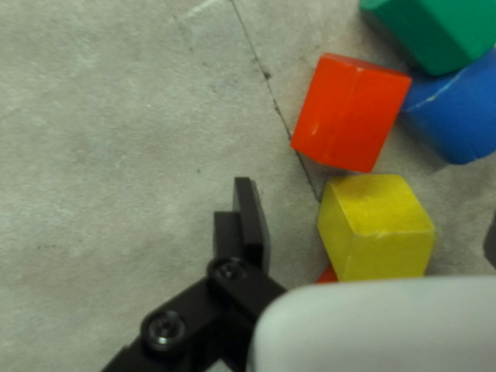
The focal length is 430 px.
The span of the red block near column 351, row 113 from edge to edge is 0.035 m.
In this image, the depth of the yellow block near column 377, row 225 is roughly 0.191 m.
